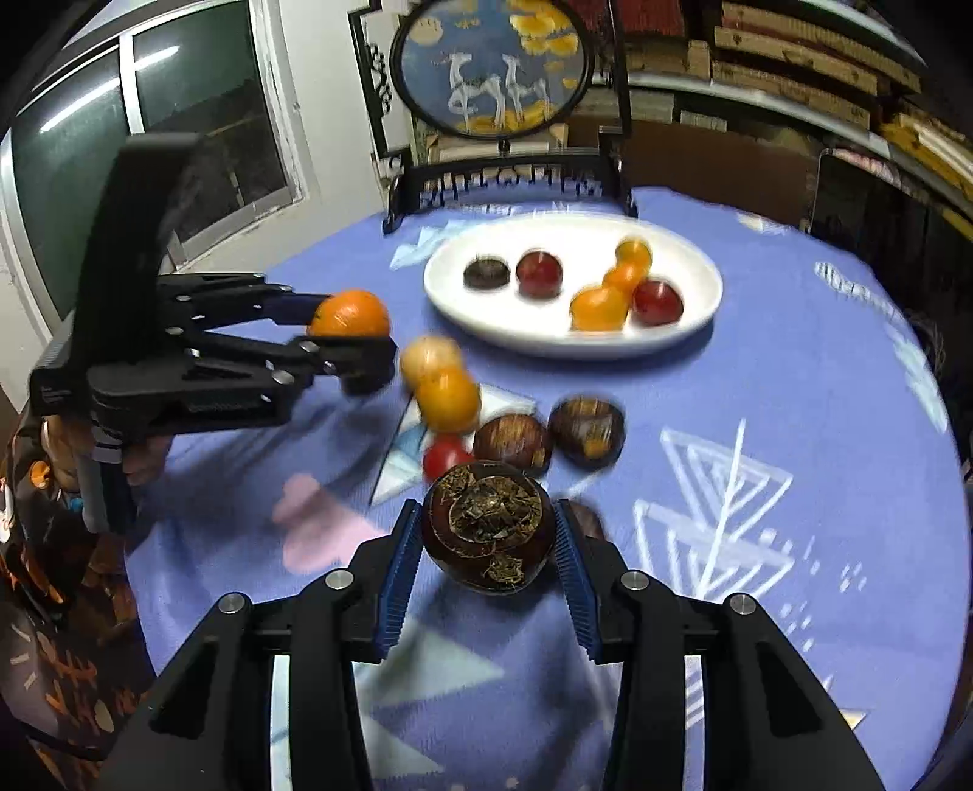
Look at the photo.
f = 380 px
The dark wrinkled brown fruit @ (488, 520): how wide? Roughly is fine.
4 centimeters
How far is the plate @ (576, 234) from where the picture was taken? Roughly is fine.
37 centimeters
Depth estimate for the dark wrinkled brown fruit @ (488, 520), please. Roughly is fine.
10 centimeters
